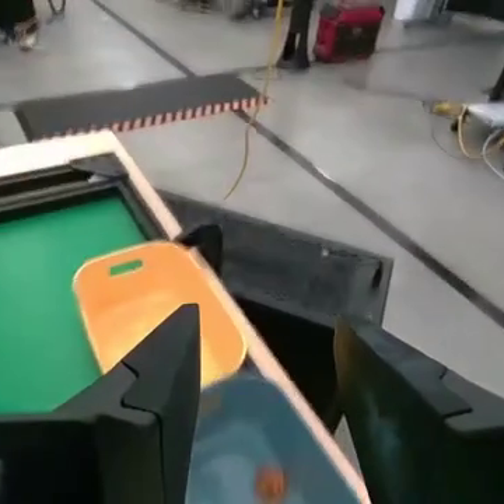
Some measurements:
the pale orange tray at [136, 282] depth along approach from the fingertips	302 mm
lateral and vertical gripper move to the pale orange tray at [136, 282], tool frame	left by 99 mm; down by 123 mm
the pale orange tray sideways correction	left by 99 mm
